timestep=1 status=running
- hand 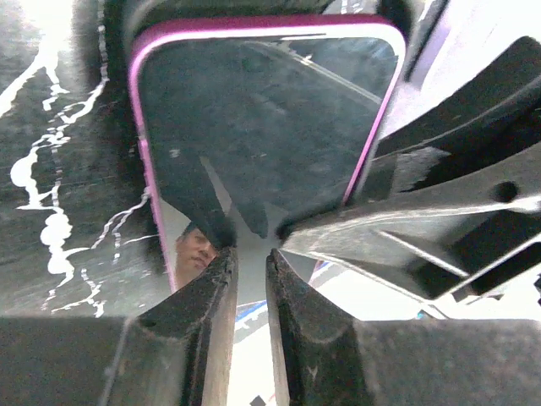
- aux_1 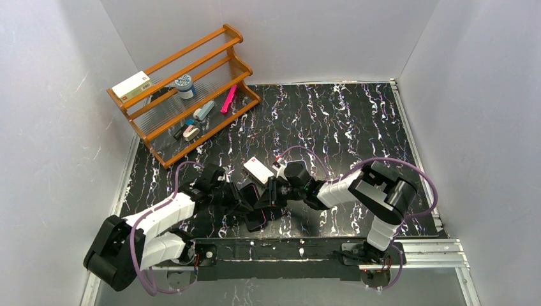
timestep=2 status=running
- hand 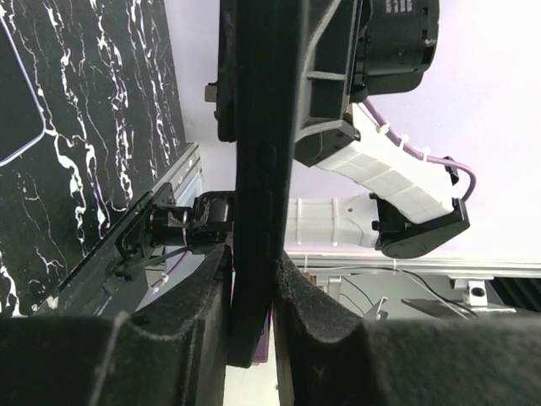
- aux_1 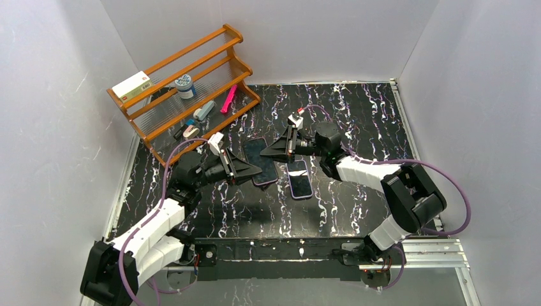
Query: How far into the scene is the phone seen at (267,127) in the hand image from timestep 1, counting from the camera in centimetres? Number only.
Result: 10.6
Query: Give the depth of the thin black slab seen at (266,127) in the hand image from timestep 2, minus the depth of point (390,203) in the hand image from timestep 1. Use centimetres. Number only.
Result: -5.5
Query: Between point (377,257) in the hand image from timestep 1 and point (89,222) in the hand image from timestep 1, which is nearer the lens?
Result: point (89,222) in the hand image from timestep 1
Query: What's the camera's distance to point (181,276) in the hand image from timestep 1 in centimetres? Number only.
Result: 15.4
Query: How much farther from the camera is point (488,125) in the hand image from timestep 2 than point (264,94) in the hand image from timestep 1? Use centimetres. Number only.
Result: 62.2
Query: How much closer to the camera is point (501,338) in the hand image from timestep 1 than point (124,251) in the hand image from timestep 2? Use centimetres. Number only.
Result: 44.1
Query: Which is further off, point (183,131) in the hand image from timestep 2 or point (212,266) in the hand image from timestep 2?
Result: point (183,131) in the hand image from timestep 2
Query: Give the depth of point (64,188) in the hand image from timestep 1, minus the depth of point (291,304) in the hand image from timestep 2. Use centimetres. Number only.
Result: 2.1
